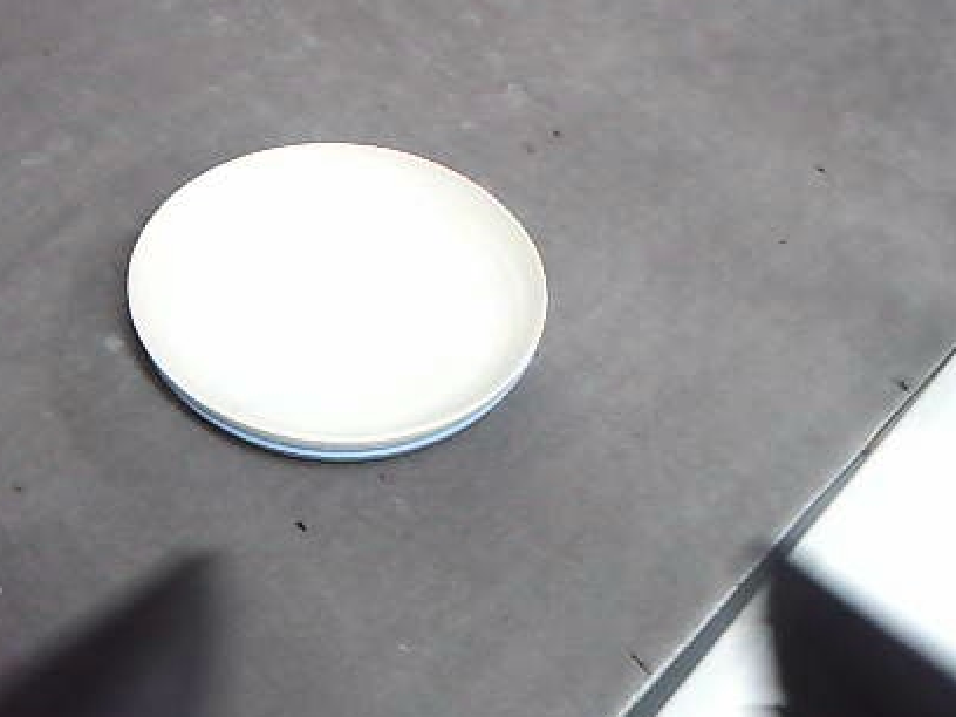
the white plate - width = 205 mm
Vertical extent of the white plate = 21 mm
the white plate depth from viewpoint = 545 mm
